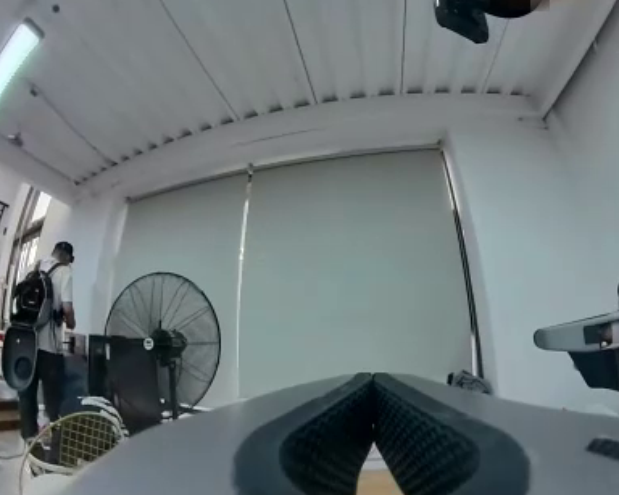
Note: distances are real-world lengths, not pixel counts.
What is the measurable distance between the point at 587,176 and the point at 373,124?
5.596 feet

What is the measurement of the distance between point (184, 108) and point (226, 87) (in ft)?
1.475

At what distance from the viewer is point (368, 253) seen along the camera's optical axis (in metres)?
1.669

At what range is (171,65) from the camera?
147.9 centimetres

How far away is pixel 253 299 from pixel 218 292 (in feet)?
1.055

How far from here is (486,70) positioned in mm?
1310

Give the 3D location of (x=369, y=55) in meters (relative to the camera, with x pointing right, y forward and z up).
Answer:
(0.349, 1.409, 1.333)

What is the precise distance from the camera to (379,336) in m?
1.483

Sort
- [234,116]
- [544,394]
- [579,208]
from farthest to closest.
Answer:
[234,116] > [579,208] > [544,394]

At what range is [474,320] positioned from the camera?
1.326m

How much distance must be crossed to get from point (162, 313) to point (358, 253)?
1270mm

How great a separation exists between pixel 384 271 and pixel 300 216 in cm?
76.9

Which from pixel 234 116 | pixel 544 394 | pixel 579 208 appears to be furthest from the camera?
pixel 234 116

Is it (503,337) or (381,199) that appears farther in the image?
(381,199)

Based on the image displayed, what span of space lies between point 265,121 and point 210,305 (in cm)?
153.5

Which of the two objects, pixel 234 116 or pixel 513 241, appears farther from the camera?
pixel 234 116

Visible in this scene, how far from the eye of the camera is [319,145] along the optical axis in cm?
194.3

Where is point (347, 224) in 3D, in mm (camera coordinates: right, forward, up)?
(275, 1780, 169)

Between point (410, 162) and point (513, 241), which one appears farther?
point (410, 162)

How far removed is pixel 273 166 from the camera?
7.013 feet

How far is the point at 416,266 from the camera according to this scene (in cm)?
154.7

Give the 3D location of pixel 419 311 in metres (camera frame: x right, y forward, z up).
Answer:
(0.716, 1.453, -0.430)

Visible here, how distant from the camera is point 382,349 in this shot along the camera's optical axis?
1451mm
